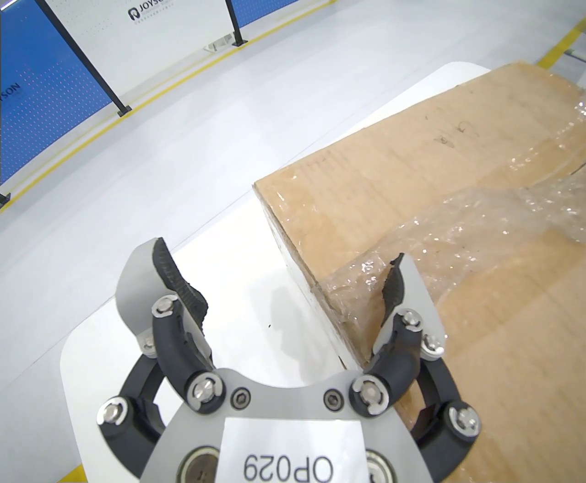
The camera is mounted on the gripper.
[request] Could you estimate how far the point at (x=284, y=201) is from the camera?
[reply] The point at (x=284, y=201) sits about 15.2 cm away.
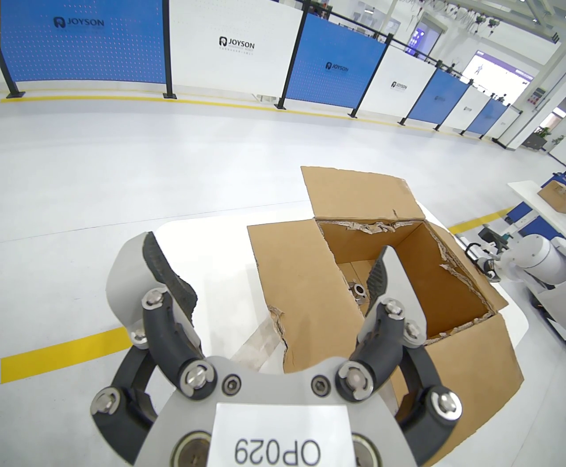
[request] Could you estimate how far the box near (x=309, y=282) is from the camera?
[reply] The box near (x=309, y=282) sits about 28.6 cm away.
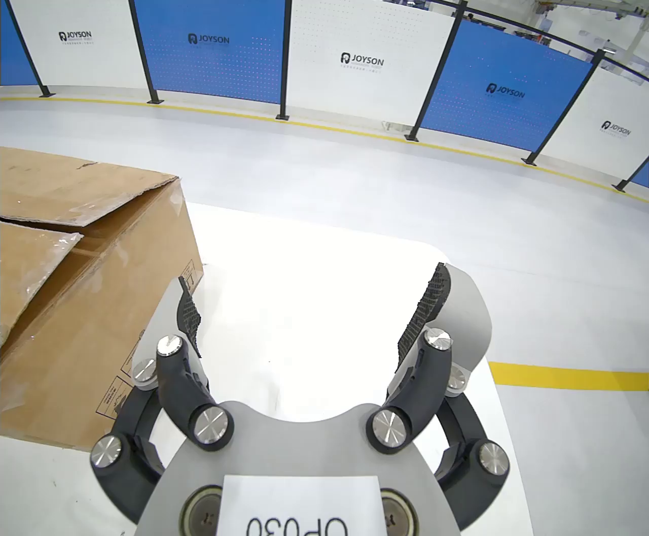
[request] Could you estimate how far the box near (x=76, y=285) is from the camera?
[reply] The box near (x=76, y=285) sits about 16.0 cm away.
